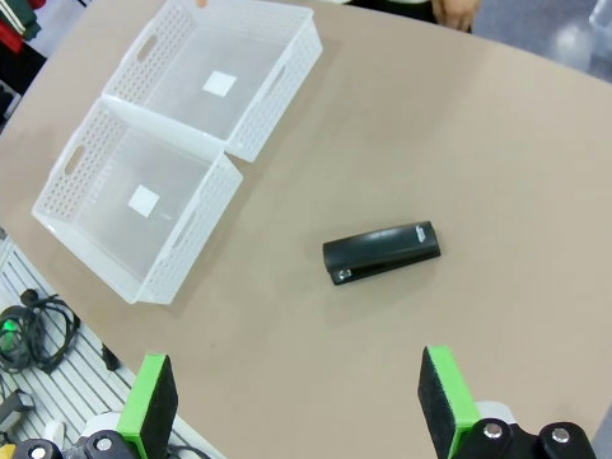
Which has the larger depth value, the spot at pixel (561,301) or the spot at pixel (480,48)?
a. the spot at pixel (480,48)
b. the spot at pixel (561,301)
a
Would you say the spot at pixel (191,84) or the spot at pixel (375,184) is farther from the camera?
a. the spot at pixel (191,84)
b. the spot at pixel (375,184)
a
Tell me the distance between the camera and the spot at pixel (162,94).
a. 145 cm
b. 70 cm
b
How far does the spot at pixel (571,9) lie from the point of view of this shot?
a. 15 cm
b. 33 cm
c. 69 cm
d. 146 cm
d
